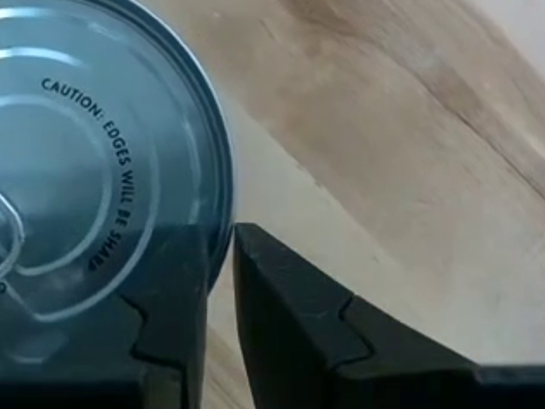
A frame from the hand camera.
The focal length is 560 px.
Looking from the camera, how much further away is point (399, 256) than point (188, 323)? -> 7.9 cm
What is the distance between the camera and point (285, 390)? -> 7.7 cm
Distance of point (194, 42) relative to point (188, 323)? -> 8.9 cm
